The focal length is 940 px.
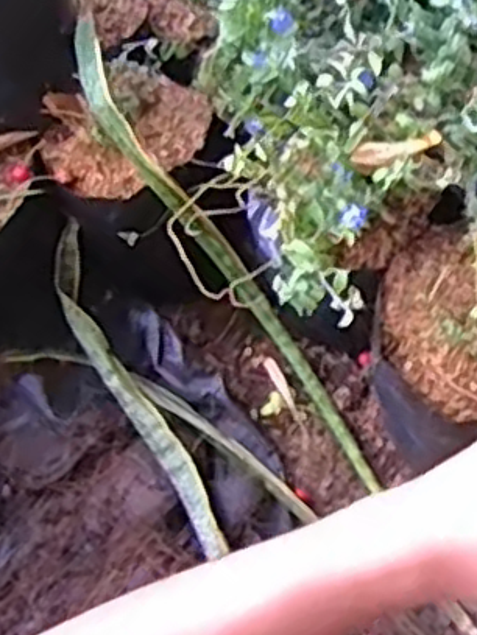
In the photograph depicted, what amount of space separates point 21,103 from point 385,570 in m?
0.58

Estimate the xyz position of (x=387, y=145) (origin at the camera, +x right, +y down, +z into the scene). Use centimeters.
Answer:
(10.5, -12.1, 64.6)

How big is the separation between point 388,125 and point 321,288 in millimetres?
134

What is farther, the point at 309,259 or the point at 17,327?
the point at 17,327

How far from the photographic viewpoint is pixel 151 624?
1.078 ft

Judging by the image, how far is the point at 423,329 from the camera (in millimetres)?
669

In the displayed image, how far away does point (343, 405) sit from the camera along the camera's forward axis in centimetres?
81.2

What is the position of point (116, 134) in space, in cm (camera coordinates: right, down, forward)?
(-9.5, -14.3, 72.8)

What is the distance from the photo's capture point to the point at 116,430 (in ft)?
2.71

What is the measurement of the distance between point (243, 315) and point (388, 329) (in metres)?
0.20

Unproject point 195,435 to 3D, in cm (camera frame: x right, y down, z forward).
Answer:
(-3.5, 9.7, 81.6)

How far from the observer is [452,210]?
700mm

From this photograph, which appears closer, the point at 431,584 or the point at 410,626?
the point at 431,584

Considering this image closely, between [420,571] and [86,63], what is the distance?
0.53 metres

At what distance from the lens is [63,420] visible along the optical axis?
84.1 cm

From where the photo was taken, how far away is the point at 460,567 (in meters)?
0.30

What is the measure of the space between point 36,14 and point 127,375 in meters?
0.31

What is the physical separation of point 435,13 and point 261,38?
13.2 cm

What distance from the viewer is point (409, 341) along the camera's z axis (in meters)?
0.67

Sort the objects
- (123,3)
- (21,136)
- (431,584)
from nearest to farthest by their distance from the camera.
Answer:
(431,584) → (21,136) → (123,3)

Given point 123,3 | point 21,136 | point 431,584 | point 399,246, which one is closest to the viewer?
point 431,584

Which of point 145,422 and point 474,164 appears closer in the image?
point 474,164

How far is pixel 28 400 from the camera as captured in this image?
2.797 feet
